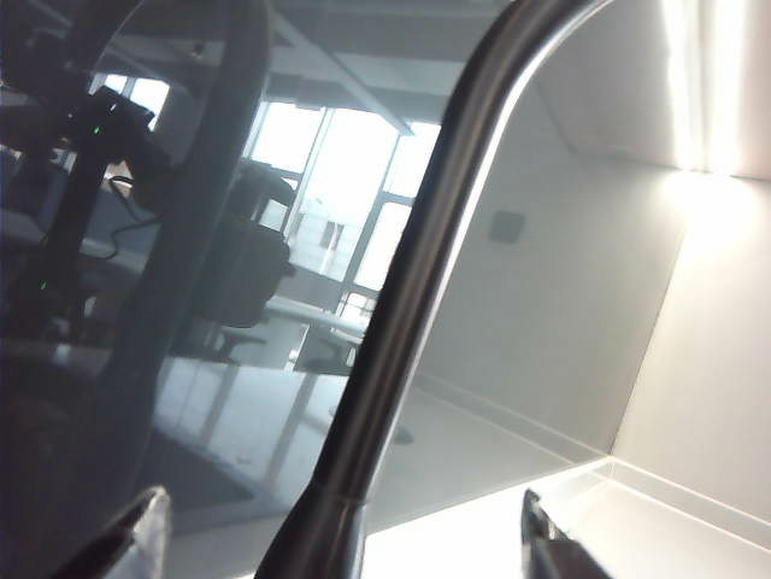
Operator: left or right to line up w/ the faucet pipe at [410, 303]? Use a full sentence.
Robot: Relative to the end effector, the faucet pipe at [410, 303] falls on the right.
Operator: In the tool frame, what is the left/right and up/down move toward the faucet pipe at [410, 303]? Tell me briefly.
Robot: It's 1.4 centimetres right and 2.3 centimetres down.
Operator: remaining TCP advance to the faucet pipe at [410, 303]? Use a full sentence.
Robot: In the gripper's forward direction, the gap from the tips to the faucet pipe at [410, 303] measures 11.1 centimetres.
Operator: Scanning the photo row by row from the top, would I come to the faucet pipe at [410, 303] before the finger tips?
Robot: Yes.
